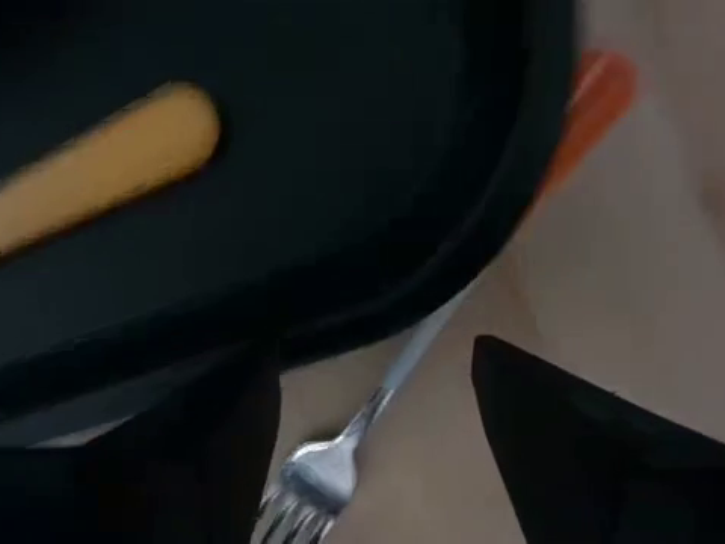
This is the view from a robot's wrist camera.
Operator: Estimate the real-world distance between pixel (24, 89) and pixel (621, 156).
A: 31.7 centimeters
B: 15.7 centimeters
C: 3.8 centimeters
D: 7.7 centimeters
Robot: B
Operator: Estimate the real-world distance between pixel (435, 280) and pixel (331, 375).
A: 6.2 centimeters
B: 4.1 centimeters
Robot: B
Operator: Estimate the real-world distance between the fork @ (317, 482) and pixel (542, 349).
A: 1.9 centimeters
B: 3.8 centimeters
C: 7.5 centimeters
Robot: C
Operator: Estimate the real-world distance between pixel (153, 364) and pixel (168, 256).
A: 2.9 centimeters
B: 1.7 centimeters
Robot: A
Operator: How far does the camera sit from the fork @ (317, 482)?
A: 20.1 centimeters
B: 14.2 centimeters
Robot: B
Operator: Does pixel (168, 256) fall at a range of less than 30 centimeters from the camera?
A: No
B: Yes
Robot: B
Operator: What's the z-distance of pixel (435, 280) from the camera?
A: 12.3 centimeters
B: 21.3 centimeters
C: 36.8 centimeters
D: 7.1 centimeters
Robot: A
